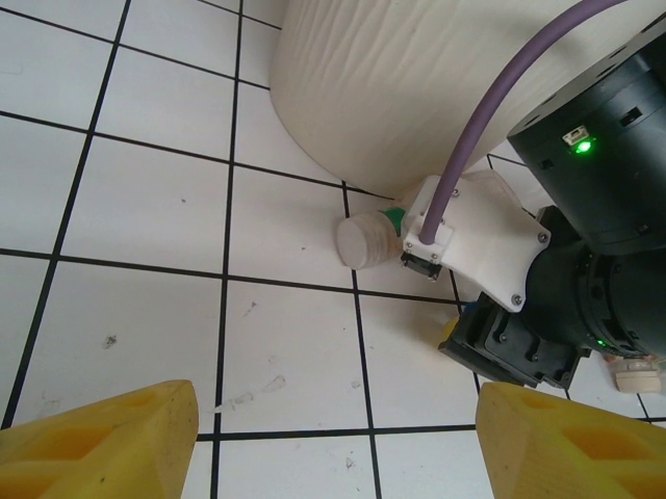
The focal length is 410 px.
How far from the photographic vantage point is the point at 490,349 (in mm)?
222

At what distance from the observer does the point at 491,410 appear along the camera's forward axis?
0.283 ft

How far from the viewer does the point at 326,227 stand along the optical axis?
13.21 inches

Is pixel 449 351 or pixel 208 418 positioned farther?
pixel 449 351

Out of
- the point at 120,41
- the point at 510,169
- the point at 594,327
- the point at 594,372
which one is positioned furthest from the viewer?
the point at 510,169

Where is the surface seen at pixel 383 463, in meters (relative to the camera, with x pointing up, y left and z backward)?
(-0.135, -0.034, -0.262)

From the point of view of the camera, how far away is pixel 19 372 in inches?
8.16

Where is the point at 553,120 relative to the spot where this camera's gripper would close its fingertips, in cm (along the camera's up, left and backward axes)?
(8.1, -7.7, -5.1)

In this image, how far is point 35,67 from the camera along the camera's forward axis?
0.969 feet

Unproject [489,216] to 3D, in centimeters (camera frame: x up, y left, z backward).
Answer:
(1.9, -8.5, -21.9)

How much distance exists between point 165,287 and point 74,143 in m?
0.122

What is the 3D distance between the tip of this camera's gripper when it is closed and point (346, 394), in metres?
0.190

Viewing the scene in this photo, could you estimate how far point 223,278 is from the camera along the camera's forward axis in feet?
0.911

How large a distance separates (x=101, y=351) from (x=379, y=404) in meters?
0.176

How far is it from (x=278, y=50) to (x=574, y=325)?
31.3 centimetres

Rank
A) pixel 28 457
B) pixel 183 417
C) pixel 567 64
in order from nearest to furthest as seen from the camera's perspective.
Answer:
pixel 28 457
pixel 183 417
pixel 567 64

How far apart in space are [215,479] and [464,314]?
16.9 centimetres

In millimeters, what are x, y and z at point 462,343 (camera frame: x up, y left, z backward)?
(-55, -78, -244)

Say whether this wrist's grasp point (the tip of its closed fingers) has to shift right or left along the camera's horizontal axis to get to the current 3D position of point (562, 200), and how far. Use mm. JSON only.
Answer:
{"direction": "right", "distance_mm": 90}

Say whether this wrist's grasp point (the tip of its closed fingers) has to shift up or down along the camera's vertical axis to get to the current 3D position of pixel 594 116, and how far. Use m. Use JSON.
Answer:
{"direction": "up", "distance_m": 0.080}

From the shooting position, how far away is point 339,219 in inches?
13.60

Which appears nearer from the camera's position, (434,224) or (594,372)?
(434,224)

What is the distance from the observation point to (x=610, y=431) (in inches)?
2.74

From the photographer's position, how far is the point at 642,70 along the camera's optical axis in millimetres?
129

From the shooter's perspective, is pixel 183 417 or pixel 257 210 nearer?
pixel 183 417

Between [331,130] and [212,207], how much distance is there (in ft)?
0.369

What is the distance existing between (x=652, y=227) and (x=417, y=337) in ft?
0.648
